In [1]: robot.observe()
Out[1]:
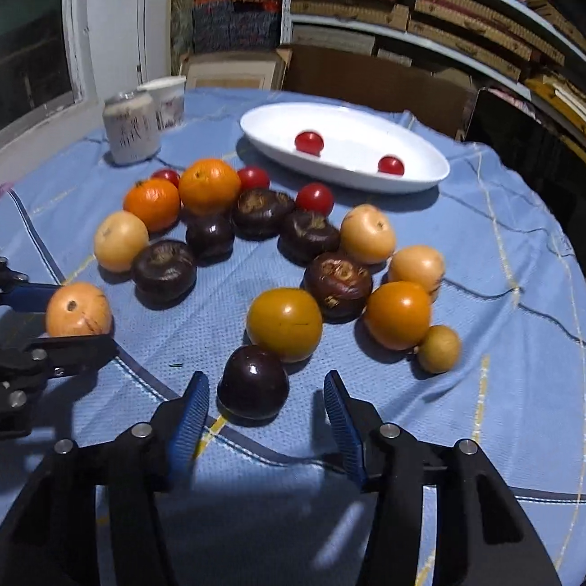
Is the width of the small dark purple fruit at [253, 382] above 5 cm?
no
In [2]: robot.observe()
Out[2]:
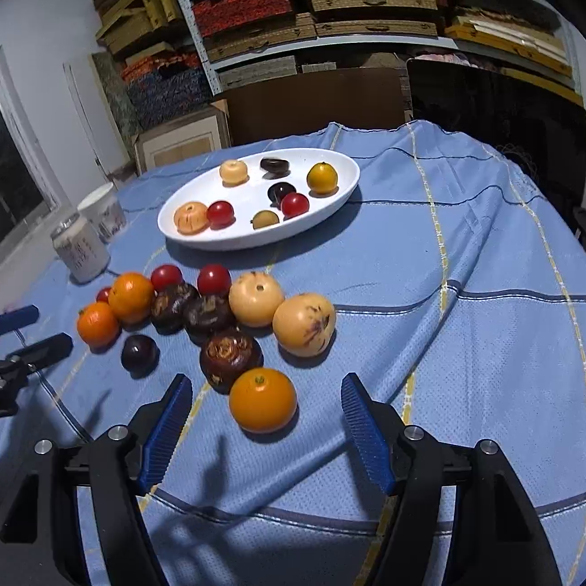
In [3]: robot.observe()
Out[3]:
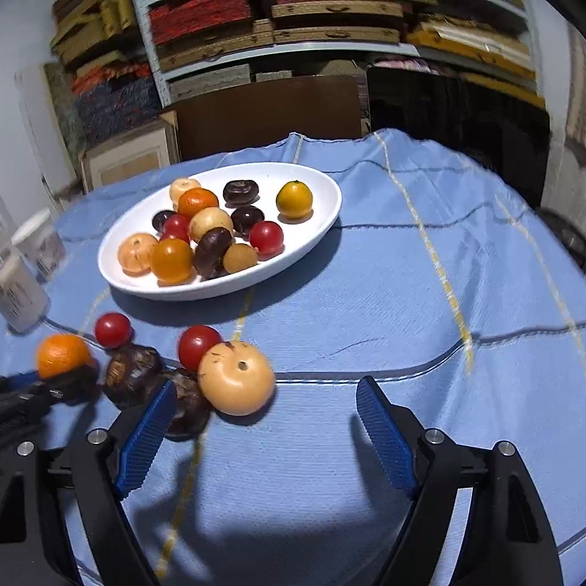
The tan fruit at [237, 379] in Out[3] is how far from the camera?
about 13.6 cm
